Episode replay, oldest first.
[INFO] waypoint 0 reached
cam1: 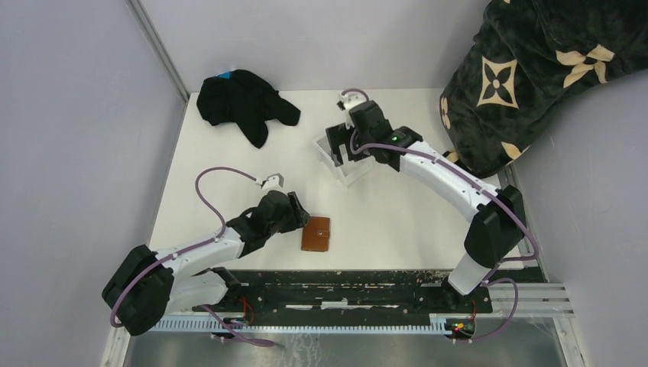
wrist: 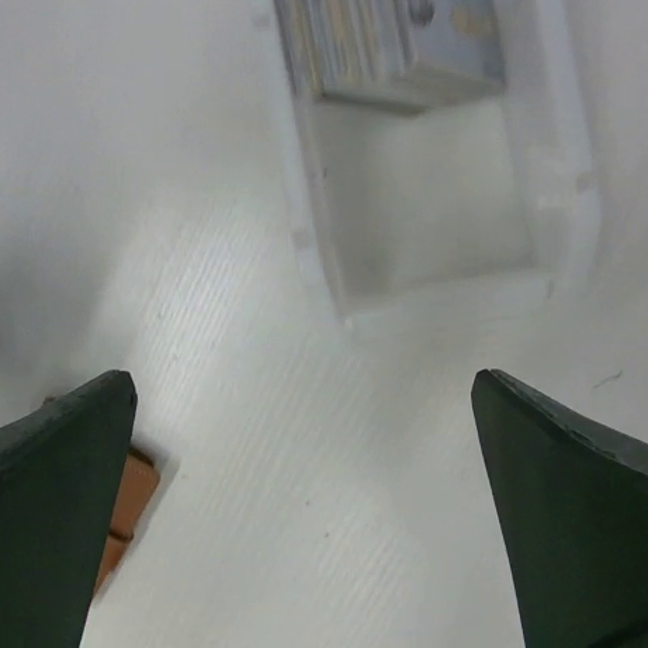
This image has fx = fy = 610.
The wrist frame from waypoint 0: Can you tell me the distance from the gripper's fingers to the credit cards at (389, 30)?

Around 162 mm, I'd say.

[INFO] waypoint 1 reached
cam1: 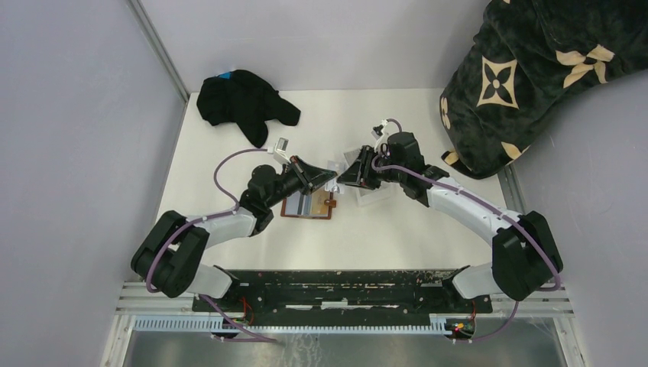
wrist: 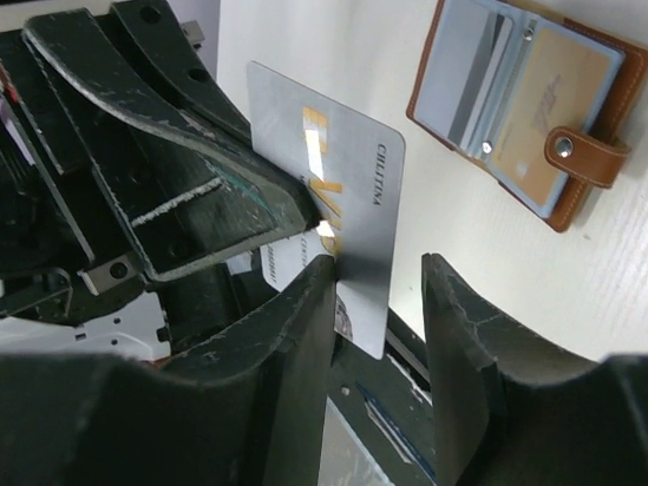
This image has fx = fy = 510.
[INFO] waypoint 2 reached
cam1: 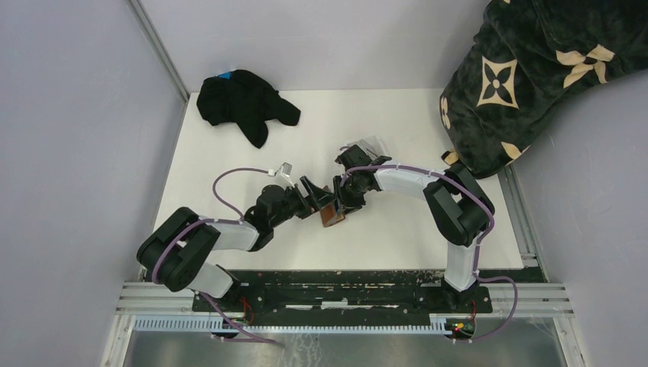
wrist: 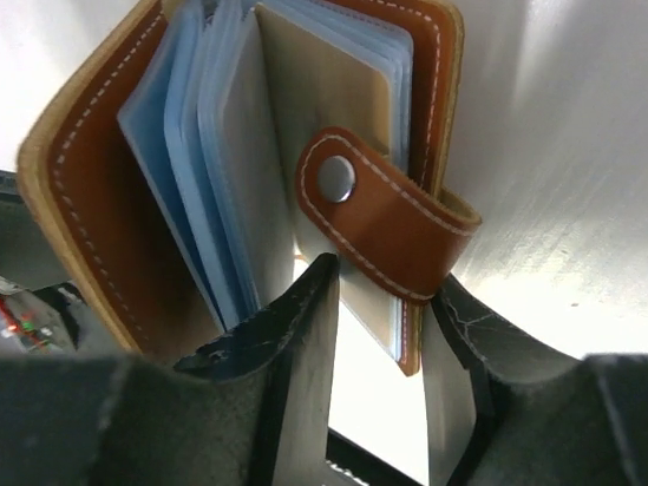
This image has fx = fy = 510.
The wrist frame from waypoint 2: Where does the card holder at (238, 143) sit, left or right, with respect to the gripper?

Left, no doubt.

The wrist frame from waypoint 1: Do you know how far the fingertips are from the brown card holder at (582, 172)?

147 mm, roughly.

